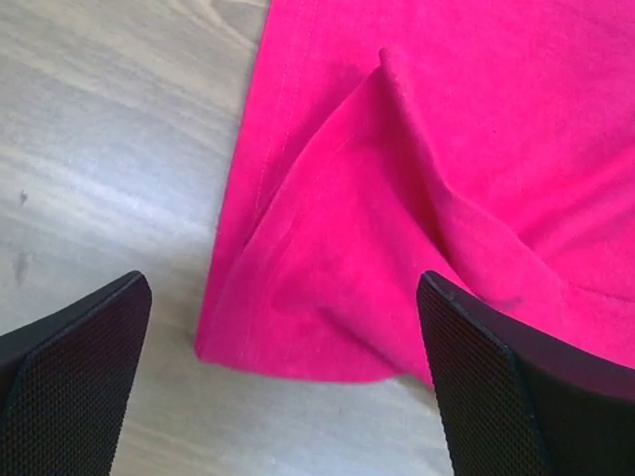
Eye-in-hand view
From where the picture was taken, the spot at <392, 266> is about 23.1 centimeters away.
Along the camera's viewing axis, the spot at <266, 284> is 21.5 centimeters out.
The distance from the spot at <392, 266> to the spot at <320, 471> is 9.1 centimeters.
The photo places the spot at <320, 471> at a depth of 22.0 centimeters.
